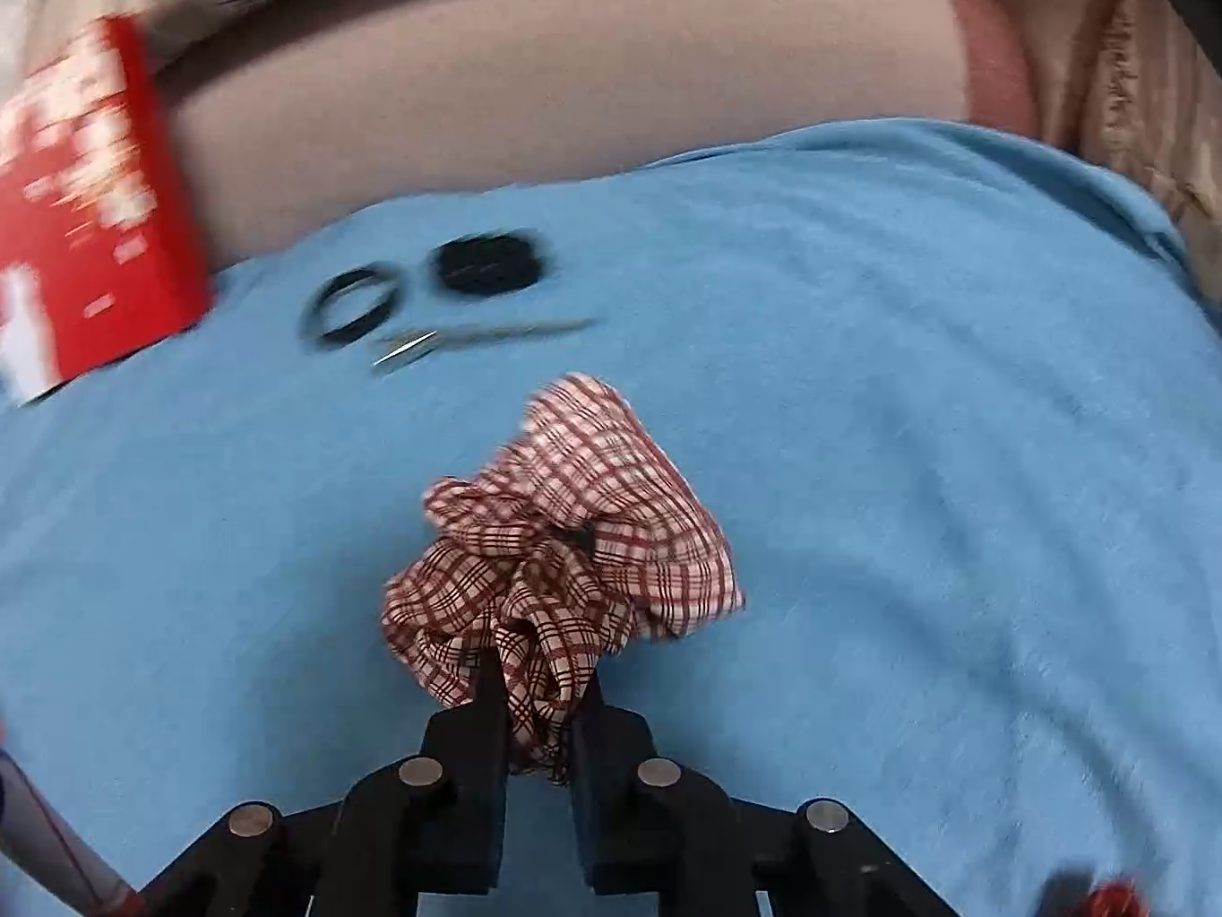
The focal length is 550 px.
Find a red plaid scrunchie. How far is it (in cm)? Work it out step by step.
Location: (563, 566)
Endpoints: (429, 693), (674, 465)
Apparent size = √((674 − 429)² + (693 − 465)²) = 335 px
True size ≈ 7.4 cm
Depth = focal length × true size / apparent size = 550 × 7.4 / 335 = 12.1 cm
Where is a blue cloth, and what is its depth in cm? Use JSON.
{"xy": [895, 441], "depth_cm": 14.0}
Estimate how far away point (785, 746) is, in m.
0.116
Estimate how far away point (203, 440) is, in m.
0.221
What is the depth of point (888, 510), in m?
0.132
